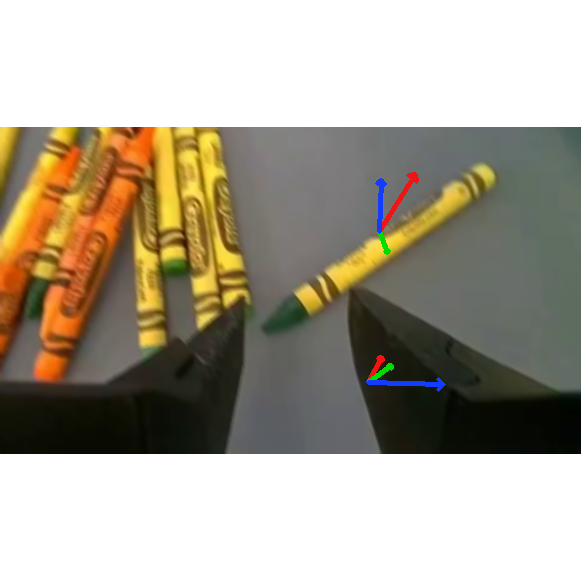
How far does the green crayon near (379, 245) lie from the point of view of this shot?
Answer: 12.5cm
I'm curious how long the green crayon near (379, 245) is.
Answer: 9.4cm
